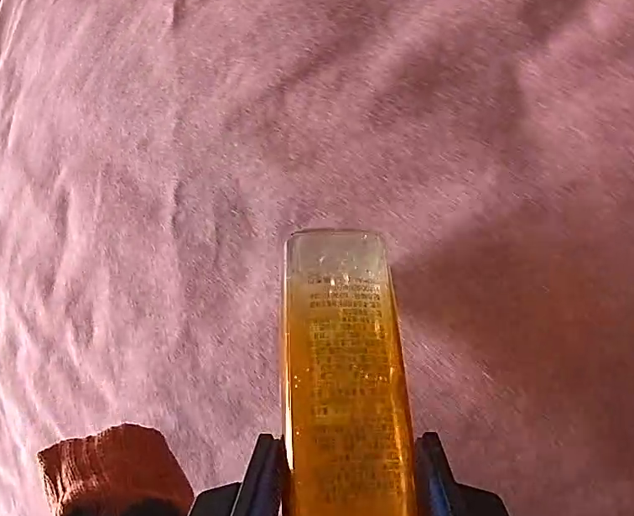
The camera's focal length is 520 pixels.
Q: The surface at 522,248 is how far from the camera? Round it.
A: 0.14 m.
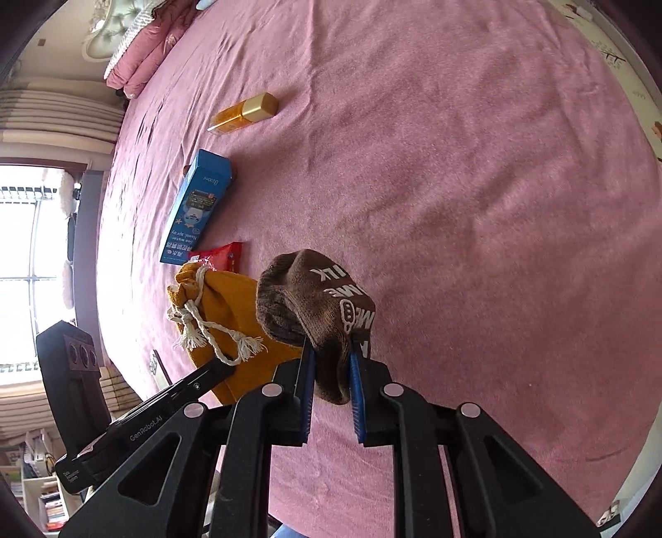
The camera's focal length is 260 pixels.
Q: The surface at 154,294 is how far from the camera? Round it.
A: 0.44 m.
